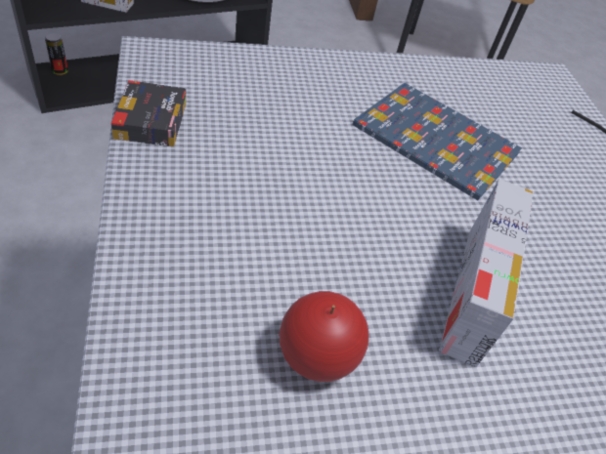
The front-to-back separation from point (348, 321) back to the book at (439, 140) is 28.7 centimetres.
Measured from the camera, the farther of point (518, 395) and the box at (150, 113) is the box at (150, 113).
Between point (30, 295) and point (500, 216), the one that comes first in depth is point (500, 216).
From where the picture was taken, point (125, 114) is about 67.8 centimetres away.
Measured from the camera, the farther of point (4, 162) and point (268, 24) is point (268, 24).
The distance separating the book at (439, 140) and the box at (150, 113) is roughly 37.6 centimetres.
